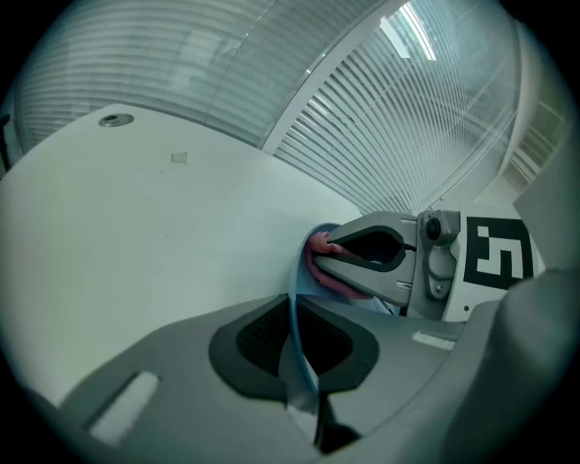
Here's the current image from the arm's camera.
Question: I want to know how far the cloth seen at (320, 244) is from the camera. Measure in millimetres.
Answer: 136

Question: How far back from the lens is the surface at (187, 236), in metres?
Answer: 0.101

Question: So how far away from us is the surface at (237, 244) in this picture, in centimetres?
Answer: 12.9

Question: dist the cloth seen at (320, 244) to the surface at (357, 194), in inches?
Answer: 19.4

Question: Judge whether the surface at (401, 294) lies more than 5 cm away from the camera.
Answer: yes

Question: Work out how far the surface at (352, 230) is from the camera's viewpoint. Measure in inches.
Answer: 5.4

